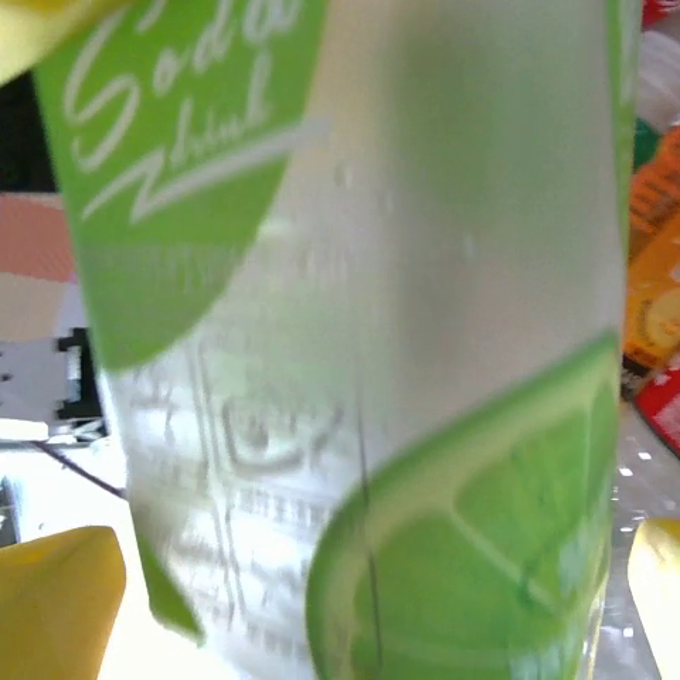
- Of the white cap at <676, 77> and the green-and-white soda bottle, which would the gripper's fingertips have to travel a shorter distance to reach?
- The green-and-white soda bottle
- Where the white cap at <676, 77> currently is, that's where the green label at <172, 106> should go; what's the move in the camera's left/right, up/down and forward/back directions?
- Right: 140mm, up: 90mm, forward: 182mm
